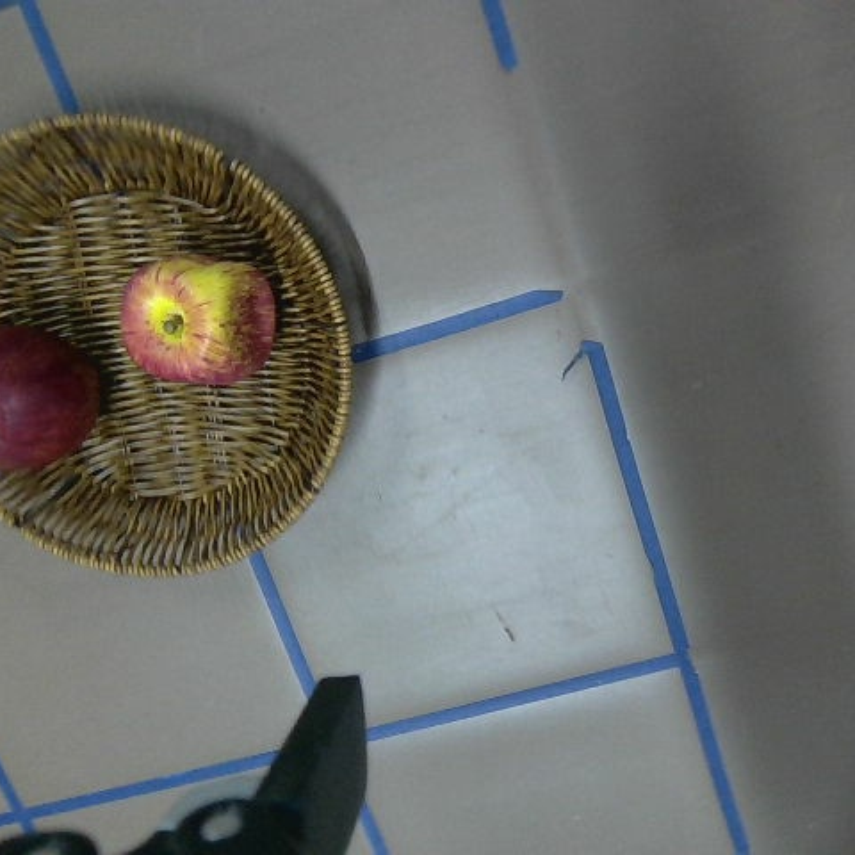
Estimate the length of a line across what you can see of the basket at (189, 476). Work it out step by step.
Actual size ≈ 24.5 cm
Edges: (154, 123), (154, 574)
Size in the image = 574 - 123 = 451 px
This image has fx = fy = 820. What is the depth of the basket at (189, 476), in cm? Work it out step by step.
Distance = focal length * actual size / size in the image = 820 * 24.5 / 451 = 44.5 cm
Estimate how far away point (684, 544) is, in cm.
49.5
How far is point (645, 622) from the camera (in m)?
0.510
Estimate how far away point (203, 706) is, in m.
0.538
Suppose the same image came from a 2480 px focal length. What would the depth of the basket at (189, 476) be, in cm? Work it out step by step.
Distance = focal length * actual size / size in the image = 2480 * 24.5 / 451 = 134.7 cm
